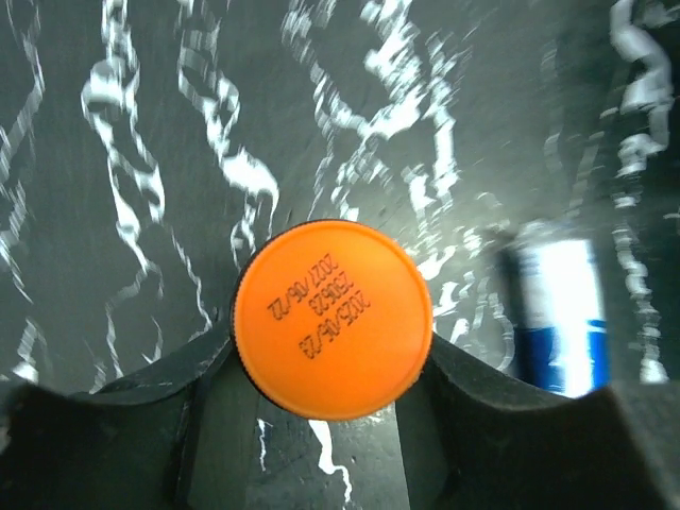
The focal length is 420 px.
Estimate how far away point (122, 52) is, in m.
0.20
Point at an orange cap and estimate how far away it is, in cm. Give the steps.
Pixel: (332, 319)
Edges: (332, 220), (332, 419)
Size in pixels = 419 - 220 = 199 px
True size ≈ 3.9 cm
Depth = focal length × true size / size in pixels = 420 × 3.9 / 199 = 8.2 cm
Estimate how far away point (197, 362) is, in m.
0.09
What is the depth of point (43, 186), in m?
0.20
